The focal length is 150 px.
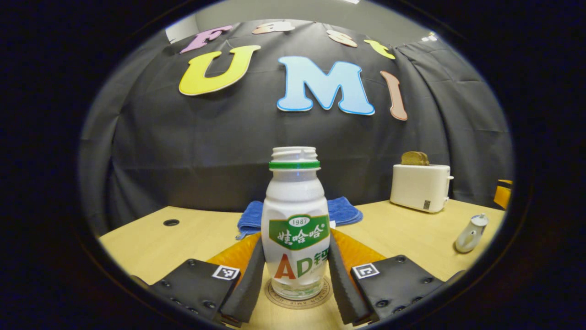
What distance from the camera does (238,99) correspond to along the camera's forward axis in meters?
0.41

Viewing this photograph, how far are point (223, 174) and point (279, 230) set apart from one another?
387 millimetres

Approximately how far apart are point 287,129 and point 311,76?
265 millimetres

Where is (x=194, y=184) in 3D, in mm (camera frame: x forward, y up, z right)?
(409, -63, -329)

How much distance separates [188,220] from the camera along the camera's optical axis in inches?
13.53

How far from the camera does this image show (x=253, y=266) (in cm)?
7.4

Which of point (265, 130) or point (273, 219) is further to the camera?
point (265, 130)

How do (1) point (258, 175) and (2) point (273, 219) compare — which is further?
(1) point (258, 175)

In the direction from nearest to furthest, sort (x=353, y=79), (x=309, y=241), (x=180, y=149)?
(x=309, y=241) → (x=180, y=149) → (x=353, y=79)

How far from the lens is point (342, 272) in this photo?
63 millimetres

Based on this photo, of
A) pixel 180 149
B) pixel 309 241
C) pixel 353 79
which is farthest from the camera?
pixel 353 79

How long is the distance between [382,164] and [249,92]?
22.71 inches

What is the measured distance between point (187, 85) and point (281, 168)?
1.931ft

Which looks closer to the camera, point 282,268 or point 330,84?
point 282,268

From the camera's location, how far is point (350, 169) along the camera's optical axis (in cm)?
48.4

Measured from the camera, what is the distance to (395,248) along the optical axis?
199 millimetres

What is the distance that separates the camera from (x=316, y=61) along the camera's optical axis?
0.45 m

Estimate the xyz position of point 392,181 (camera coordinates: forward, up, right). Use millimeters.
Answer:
(518, -67, 422)

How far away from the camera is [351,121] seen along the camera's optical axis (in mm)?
470

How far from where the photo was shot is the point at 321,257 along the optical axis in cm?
9.7

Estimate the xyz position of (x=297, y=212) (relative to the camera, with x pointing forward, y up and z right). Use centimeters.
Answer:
(9.1, -3.3, 0.3)

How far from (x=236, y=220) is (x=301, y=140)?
0.34 m

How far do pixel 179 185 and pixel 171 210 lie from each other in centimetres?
12.9
